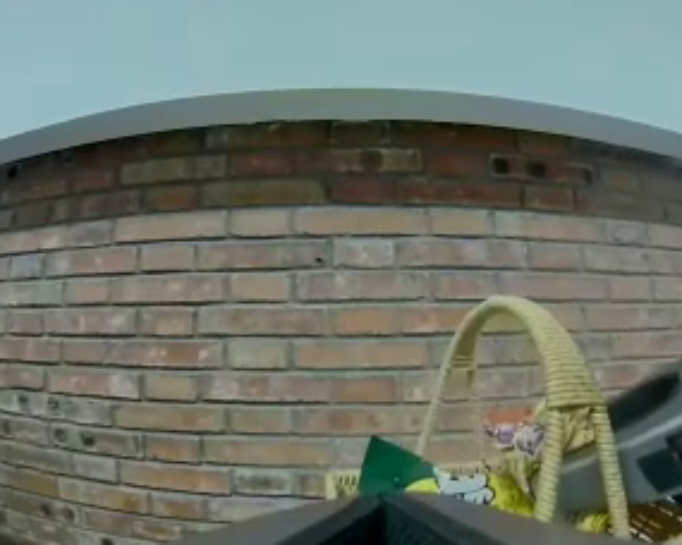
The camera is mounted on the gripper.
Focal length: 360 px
I want to know how far the surface at [587, 345] is from the surface at [348, 154].
Answer:
58.5 centimeters
When you look at this picture and think about how far things are from the camera, which would you say is nearer, the surface at [367, 472] or the surface at [190, 390]?
Answer:
The surface at [367, 472]
Is the surface at [348, 154] less than 200 centimeters away from where the picture was taken? (yes/no)
Answer:
Yes
Depth reading at the surface at [427, 115]?
Answer:
59.8 centimeters
From the surface at [427, 115], how far is the surface at [441, 429]?
Answer:
55.2 centimeters
depth from camera for the surface at [465, 213]
Answer:
63.9 centimeters
Camera distance of the surface at [441, 429]?
Answer:
58.4 centimeters
The surface at [587, 345] is how far from the camera?
Answer:
59.3 centimeters
